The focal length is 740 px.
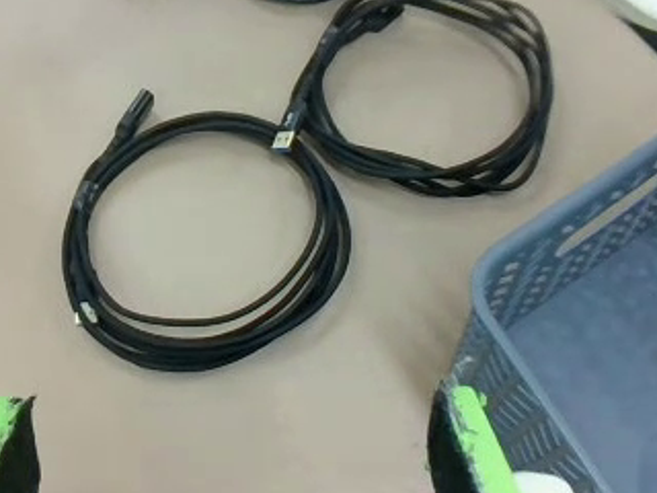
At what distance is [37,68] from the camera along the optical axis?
489mm

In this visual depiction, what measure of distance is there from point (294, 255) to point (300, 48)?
159 mm

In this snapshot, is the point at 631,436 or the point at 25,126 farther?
the point at 25,126

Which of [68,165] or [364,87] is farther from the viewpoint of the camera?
[364,87]

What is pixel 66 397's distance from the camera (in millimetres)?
389

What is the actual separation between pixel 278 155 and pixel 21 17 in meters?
0.24

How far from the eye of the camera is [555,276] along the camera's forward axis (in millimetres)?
387

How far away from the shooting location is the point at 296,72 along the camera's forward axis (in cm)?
49.3

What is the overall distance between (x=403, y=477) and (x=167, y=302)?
16.4 cm

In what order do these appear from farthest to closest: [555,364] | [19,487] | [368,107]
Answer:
[368,107] > [555,364] > [19,487]

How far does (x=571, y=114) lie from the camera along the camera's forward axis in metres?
0.48

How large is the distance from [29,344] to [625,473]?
34.4cm

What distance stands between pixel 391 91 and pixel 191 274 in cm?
18.1

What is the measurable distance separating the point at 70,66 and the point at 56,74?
0.47 inches

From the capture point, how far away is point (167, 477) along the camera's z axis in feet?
1.23

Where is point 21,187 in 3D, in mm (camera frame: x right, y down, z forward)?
(-196, -36, 446)

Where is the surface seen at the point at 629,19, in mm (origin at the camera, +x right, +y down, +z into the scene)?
(236, -170, 525)

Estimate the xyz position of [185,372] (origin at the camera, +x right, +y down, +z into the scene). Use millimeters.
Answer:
(-77, 70, 399)

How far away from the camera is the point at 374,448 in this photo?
15.14 inches

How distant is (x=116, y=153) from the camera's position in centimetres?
44.3

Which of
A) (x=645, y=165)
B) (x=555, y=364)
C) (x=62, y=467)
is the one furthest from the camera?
(x=555, y=364)

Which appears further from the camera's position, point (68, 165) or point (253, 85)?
point (253, 85)

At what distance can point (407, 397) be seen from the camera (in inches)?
15.66
